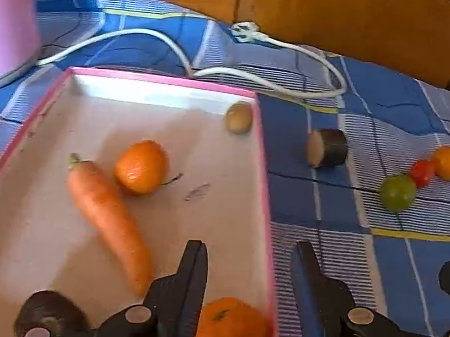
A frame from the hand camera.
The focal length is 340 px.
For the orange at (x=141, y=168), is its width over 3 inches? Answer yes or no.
No
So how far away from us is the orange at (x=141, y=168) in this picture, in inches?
8.5 inches
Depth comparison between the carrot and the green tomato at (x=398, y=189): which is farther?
The green tomato
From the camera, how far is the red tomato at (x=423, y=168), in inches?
11.7 inches
